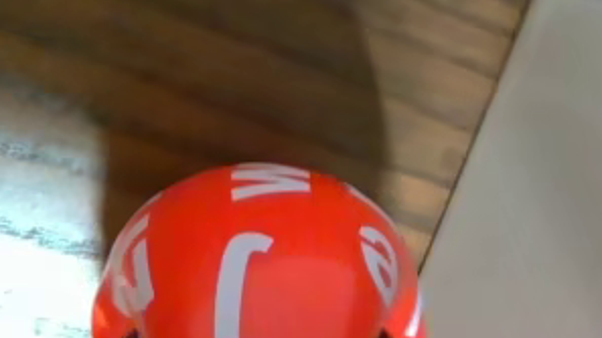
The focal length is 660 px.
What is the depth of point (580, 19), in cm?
11.4
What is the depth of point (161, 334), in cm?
8.3
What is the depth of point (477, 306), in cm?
12.5
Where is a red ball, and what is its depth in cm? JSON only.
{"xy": [260, 282], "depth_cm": 8.2}
